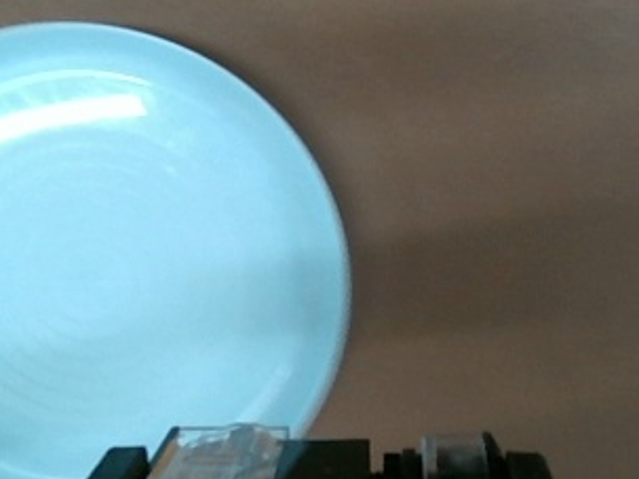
How far away does the plate located at 51,258 sit from the point where this was shot? A rough figure will do. -> 12 inches
